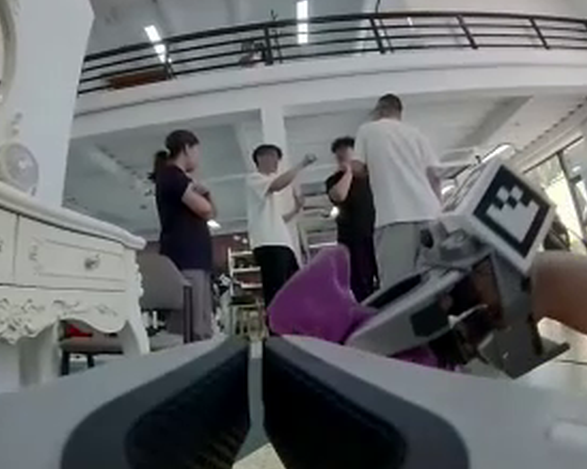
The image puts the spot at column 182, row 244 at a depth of 1.52m.
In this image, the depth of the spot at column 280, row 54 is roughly 3.37m.
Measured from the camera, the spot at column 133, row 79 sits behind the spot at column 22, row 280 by 2.87m.
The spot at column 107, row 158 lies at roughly 3.81m from the camera.
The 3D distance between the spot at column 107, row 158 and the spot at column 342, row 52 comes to 3.33m.
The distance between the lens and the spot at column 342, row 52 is 3.39m.
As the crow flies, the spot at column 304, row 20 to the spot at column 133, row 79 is 2.23m.
